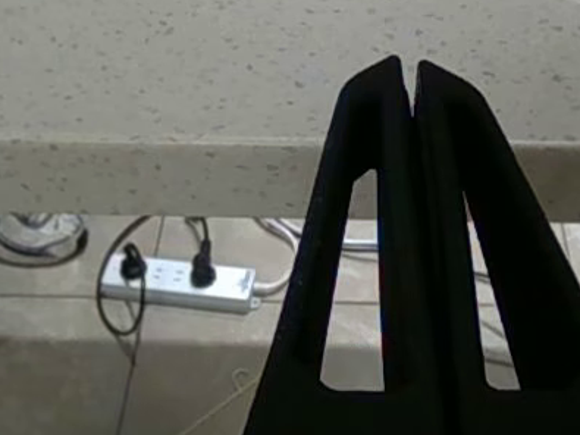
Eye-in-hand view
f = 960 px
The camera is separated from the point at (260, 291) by four feet.
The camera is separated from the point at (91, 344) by four feet.
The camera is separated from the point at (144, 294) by four feet.
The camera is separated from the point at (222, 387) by four feet.
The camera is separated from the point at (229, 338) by four feet.
